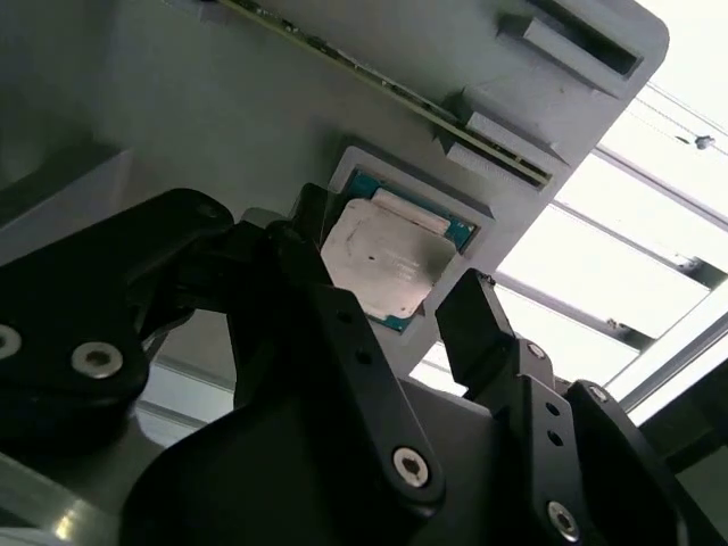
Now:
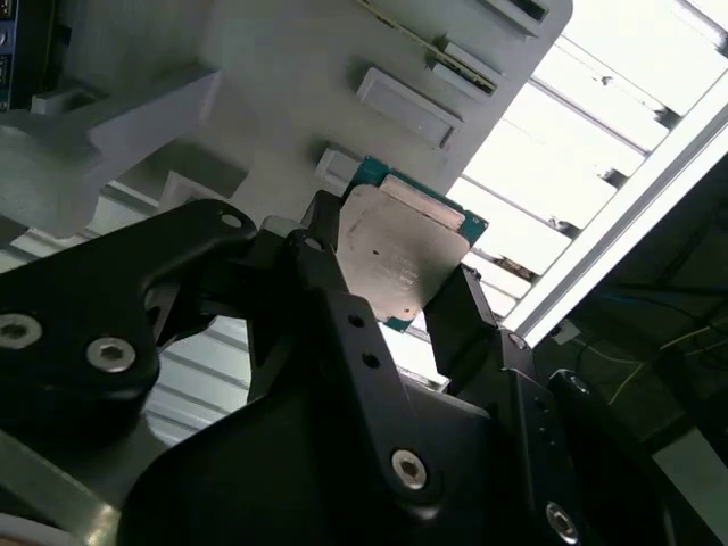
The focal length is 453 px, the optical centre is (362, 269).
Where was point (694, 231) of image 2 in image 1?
hidden
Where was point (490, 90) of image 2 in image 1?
[539, 183]
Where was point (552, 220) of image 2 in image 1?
[611, 321]
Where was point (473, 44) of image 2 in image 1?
[508, 103]
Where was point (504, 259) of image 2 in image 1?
hidden
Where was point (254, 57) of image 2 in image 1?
[176, 130]
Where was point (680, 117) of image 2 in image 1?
out of view
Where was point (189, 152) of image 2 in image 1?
hidden
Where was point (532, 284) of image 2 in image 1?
hidden
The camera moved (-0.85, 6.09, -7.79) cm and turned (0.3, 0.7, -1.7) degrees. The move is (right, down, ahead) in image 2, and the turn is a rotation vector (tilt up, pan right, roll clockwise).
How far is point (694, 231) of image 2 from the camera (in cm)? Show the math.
In image 1: hidden, so can't triangulate
Estimated depth ≈ 109.6 cm
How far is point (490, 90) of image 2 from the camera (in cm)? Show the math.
In image 1: (539, 183)
Lens distortion: small
Without the rotation = (539, 183) rotated by (-0.3, -0.7, 1.7) degrees = (535, 191)
Parallax in y = 191 - 90 = 101 px
Pixels from centre = 191 - 269 = -78 px
Depth = (focal length · move down - pixels from centre · move ahead) / parallax = (453 · 6.09 - (-78) · (-7.79)) / 101 = (2758.77 - 607.62) / 101 = 2151.15 / 101 = 21.3 cm
